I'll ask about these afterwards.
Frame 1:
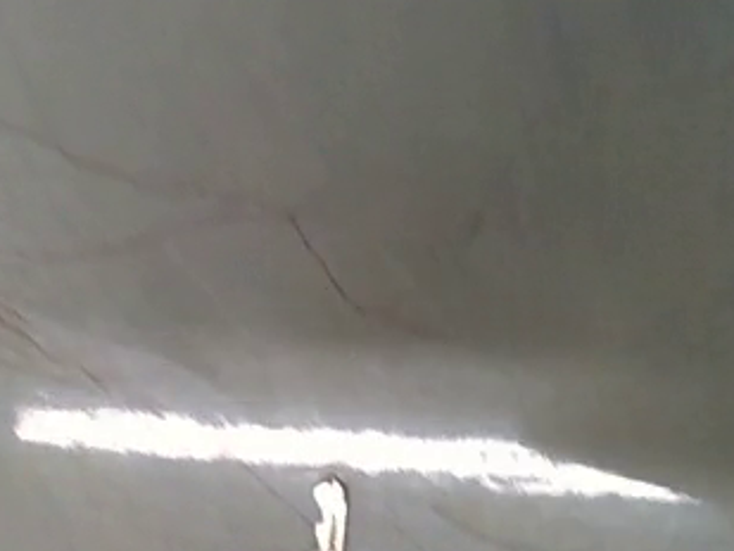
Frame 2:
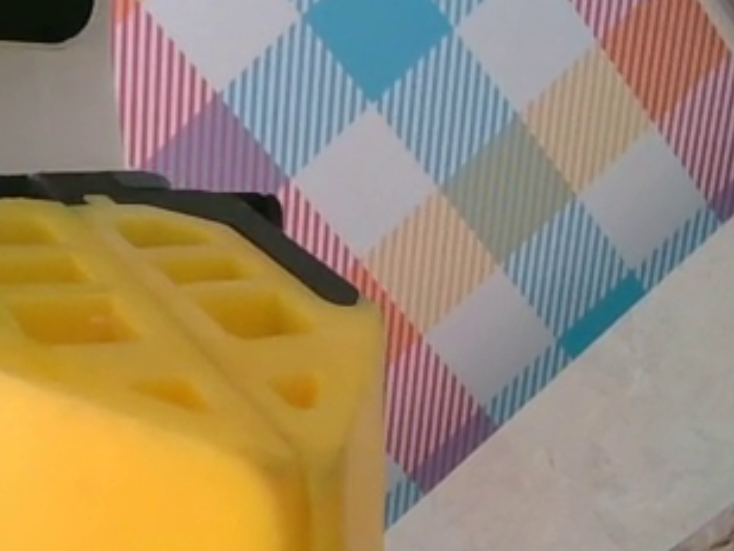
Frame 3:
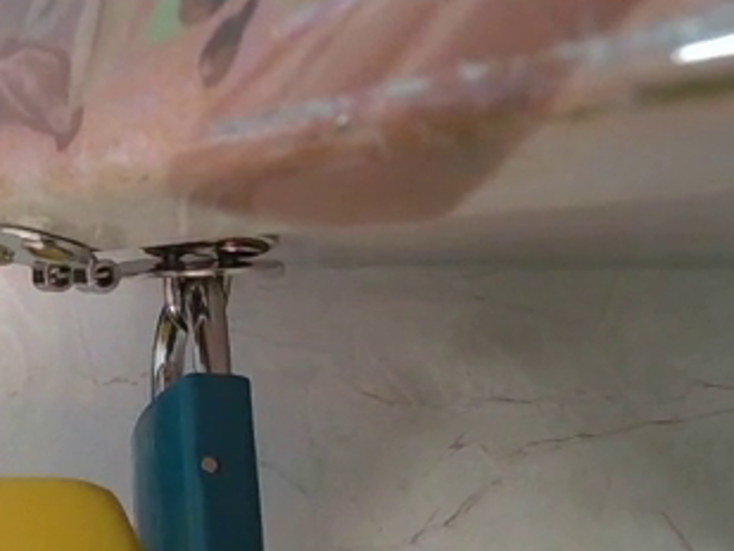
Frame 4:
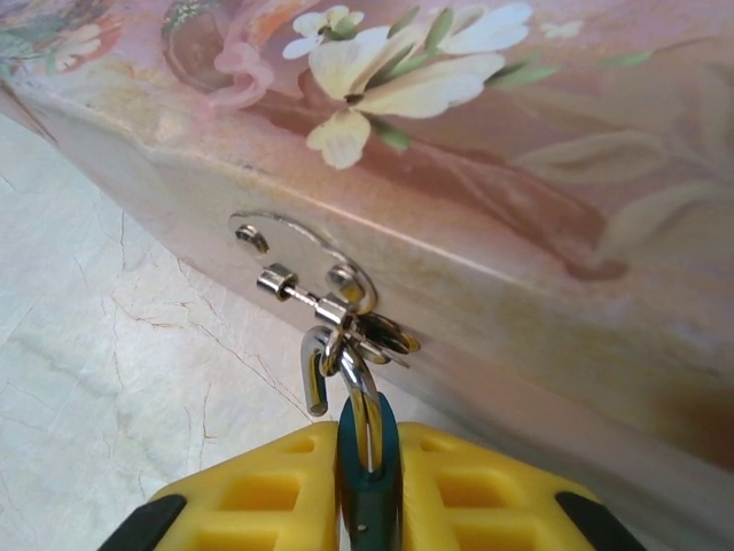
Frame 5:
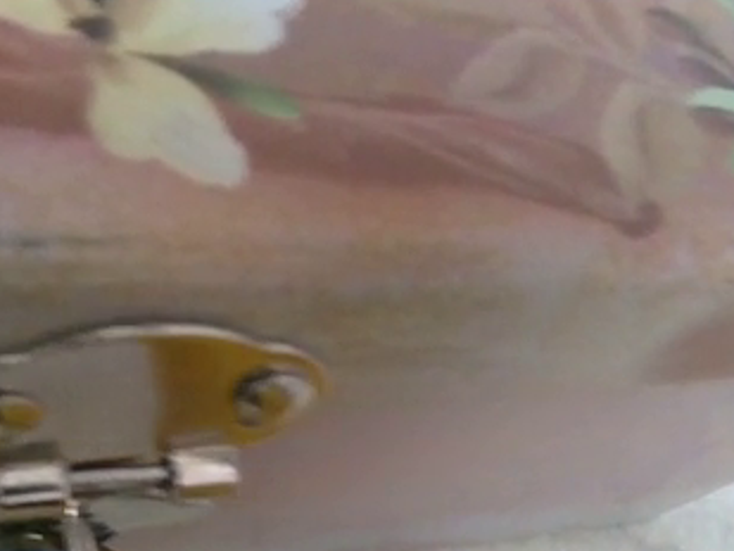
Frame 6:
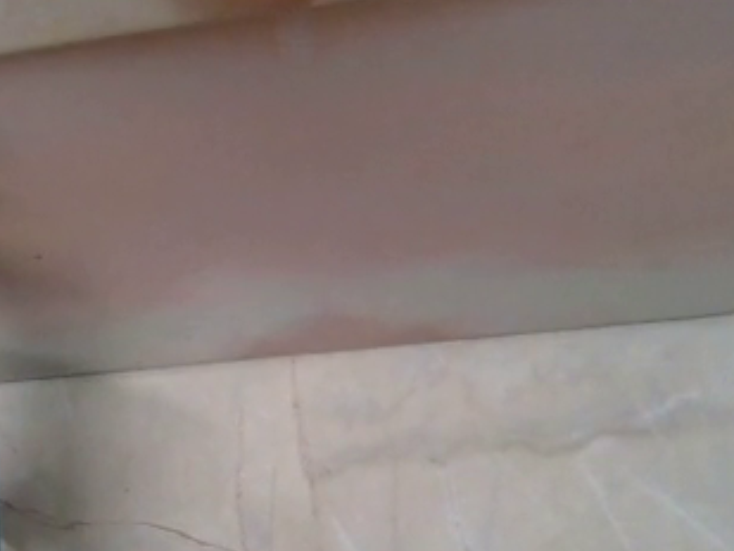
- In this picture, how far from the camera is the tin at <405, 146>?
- 108 millimetres
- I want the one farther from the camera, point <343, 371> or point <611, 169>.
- point <343, 371>
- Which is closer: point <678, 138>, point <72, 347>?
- point <678, 138>
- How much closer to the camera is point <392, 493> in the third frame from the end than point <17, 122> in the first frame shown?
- 55 millimetres
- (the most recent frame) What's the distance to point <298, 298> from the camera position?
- 132 millimetres
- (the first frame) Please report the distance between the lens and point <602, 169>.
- 117 millimetres
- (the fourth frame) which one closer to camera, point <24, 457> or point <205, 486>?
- point <205, 486>
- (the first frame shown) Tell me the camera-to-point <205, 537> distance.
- 142 millimetres
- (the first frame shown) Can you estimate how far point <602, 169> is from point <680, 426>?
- 34 millimetres
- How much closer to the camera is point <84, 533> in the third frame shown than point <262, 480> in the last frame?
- 52 millimetres
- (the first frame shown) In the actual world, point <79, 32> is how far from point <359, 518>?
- 79 millimetres
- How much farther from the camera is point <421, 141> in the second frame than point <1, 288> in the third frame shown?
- 494 millimetres
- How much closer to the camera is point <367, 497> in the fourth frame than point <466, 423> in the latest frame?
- 65 millimetres
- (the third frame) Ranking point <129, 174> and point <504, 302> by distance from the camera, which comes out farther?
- point <504, 302>
